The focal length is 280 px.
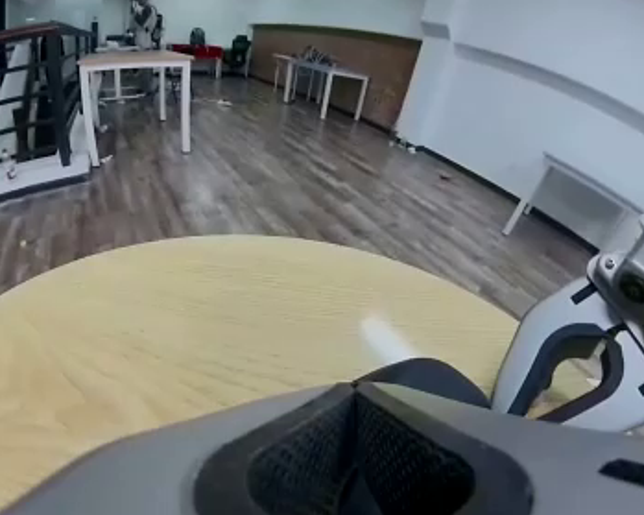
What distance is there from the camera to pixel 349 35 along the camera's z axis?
363.4 centimetres

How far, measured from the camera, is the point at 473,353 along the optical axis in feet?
0.685

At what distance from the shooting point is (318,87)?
4361 millimetres

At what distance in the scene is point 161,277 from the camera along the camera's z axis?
211 mm

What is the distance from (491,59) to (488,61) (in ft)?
0.155

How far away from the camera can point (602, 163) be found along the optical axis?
6.136 ft

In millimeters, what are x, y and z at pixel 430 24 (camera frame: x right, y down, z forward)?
(1232, -2772, 2552)

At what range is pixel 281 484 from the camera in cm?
6.6

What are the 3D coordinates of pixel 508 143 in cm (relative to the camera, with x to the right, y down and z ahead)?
(205.1, -127.8, 255.9)

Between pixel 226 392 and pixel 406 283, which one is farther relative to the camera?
pixel 406 283

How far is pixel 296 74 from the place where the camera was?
4.375m

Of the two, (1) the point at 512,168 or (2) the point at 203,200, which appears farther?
(1) the point at 512,168

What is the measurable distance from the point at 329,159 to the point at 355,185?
0.520 meters

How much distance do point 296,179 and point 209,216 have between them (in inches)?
30.98

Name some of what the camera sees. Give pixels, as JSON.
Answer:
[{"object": "dark case", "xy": [423, 375]}]

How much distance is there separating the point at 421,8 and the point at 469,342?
13.912 ft

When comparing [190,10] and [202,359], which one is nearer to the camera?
[202,359]

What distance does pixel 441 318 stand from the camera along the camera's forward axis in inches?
9.29
